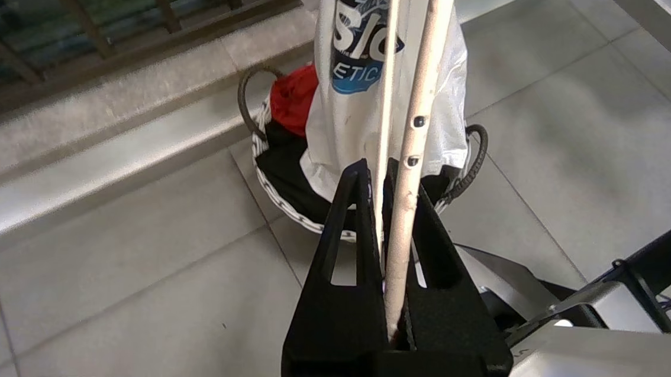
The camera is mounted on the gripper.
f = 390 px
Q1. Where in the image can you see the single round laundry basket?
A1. (274, 192)

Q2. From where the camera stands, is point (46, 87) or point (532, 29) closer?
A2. Point (46, 87).

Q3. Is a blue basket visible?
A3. No.

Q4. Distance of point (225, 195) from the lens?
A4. About 972 mm.

